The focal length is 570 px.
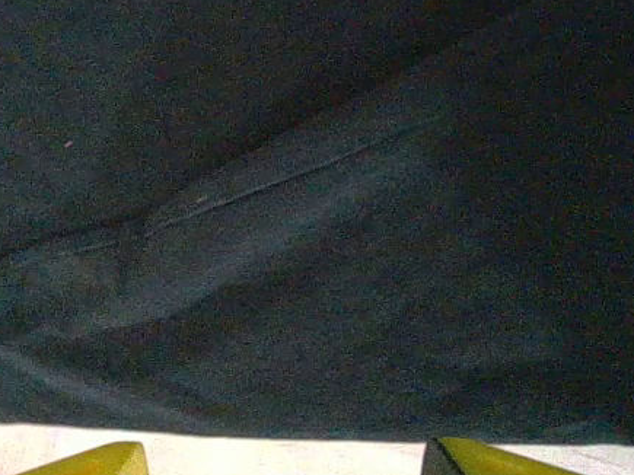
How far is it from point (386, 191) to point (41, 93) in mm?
161

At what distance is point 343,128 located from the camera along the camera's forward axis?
0.576ft

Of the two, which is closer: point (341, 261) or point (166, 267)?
point (341, 261)

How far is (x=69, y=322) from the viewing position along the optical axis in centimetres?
30.0

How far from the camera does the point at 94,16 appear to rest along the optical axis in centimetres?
20.8

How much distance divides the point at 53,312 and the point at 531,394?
24.5cm

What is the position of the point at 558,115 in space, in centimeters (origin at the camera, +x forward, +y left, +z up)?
(14.6, -5.9, 3.0)

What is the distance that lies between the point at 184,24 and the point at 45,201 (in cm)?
13.2

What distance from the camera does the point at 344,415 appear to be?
22.4 centimetres

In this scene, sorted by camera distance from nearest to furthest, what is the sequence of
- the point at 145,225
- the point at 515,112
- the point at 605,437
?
the point at 515,112
the point at 605,437
the point at 145,225

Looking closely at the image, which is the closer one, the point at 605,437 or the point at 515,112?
the point at 515,112

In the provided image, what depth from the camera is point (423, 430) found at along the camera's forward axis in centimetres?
20.8

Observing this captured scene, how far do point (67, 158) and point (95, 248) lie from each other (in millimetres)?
43

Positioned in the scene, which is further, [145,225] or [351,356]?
[145,225]

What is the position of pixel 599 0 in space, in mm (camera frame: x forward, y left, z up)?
(133, -63, 53)

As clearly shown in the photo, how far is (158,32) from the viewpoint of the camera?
196mm

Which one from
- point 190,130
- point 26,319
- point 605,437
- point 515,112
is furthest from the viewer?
point 26,319

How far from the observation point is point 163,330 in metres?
0.260

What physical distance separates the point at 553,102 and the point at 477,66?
0.021 metres

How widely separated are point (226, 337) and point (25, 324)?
0.522ft

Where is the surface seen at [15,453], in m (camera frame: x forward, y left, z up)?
(0.455, 0.253, -0.181)

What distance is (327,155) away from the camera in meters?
0.181

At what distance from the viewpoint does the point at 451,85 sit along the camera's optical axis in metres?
0.155
